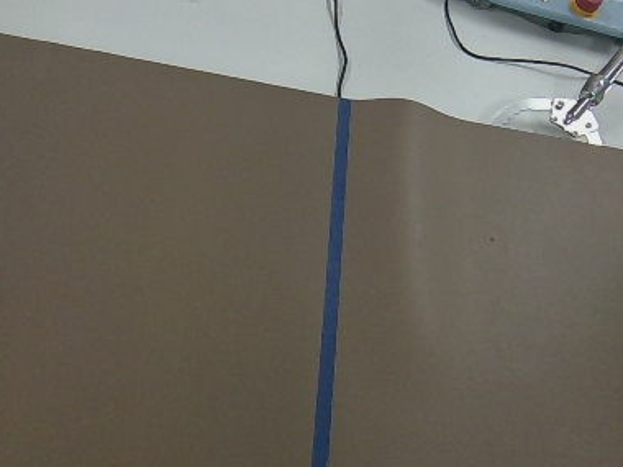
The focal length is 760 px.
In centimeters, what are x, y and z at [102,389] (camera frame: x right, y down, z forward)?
(-12.3, 9.2, 45.6)

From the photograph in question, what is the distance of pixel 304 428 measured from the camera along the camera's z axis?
1.521 feet

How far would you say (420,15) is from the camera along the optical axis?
33.46 inches

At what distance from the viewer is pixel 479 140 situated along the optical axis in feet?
2.023

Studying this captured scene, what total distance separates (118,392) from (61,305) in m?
0.068

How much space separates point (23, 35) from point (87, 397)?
1.380 feet

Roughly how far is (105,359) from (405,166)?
0.869 feet

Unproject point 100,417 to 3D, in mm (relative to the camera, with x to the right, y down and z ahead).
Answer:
(-122, 107, 448)

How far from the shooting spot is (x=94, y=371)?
0.461 m

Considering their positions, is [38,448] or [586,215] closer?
[38,448]

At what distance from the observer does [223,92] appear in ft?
1.958

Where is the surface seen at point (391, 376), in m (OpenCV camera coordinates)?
(0.052, 0.093, 0.492)

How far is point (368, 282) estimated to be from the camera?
52.7 cm

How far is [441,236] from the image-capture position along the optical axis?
0.559 metres

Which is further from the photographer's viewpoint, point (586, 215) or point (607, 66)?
point (607, 66)

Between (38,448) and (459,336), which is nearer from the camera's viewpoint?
(38,448)

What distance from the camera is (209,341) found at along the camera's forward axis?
0.484 m

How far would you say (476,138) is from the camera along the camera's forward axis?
61.7 cm

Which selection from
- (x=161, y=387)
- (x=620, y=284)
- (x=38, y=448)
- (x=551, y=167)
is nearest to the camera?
(x=38, y=448)

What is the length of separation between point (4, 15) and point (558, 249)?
0.553 metres

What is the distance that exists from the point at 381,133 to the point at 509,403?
231 mm

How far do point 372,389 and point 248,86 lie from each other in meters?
0.263

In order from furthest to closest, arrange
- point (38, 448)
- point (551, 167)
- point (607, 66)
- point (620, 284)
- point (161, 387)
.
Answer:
point (607, 66), point (551, 167), point (620, 284), point (161, 387), point (38, 448)
